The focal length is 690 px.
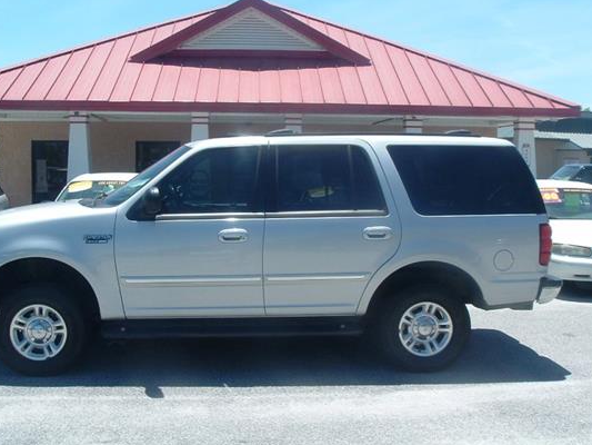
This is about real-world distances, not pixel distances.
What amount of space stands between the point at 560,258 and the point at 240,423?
20.1 ft

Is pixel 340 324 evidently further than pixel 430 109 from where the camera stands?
No

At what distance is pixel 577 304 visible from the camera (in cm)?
910

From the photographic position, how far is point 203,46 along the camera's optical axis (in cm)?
1732

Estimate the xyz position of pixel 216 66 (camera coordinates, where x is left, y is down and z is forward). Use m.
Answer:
(1.95, -3.81, 16.83)

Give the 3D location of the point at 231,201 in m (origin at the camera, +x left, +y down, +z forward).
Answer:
(0.55, -0.17, 5.84)

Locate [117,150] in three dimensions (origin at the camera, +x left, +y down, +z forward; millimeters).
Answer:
(4973, -1992, 19132)

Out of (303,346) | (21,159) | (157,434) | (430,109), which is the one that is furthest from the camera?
(21,159)

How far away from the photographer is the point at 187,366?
20.2ft

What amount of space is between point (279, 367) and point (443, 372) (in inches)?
56.9

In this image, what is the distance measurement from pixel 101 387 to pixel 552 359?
409 cm

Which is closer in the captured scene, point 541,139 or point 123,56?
point 123,56

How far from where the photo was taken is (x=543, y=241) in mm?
6008

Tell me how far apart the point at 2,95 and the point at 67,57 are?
2.64 meters

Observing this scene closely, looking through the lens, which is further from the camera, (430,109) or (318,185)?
(430,109)

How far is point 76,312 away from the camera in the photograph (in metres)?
5.74

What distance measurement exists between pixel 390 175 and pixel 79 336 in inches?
117

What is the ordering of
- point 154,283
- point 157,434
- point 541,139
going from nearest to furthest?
1. point 157,434
2. point 154,283
3. point 541,139

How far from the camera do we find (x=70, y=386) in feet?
18.3

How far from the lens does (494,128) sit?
19835 millimetres

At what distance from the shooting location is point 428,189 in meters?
6.04

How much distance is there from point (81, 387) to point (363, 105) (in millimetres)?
10764

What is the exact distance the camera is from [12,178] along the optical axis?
19195 mm
